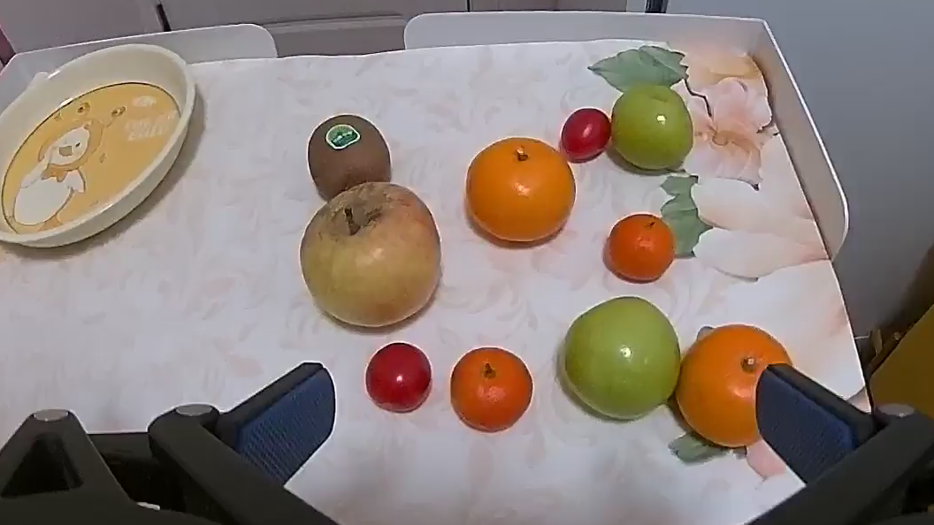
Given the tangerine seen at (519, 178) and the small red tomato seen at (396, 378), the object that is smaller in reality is the small red tomato.
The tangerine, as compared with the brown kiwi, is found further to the right in the image.
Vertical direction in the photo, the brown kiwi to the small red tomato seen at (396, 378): down.
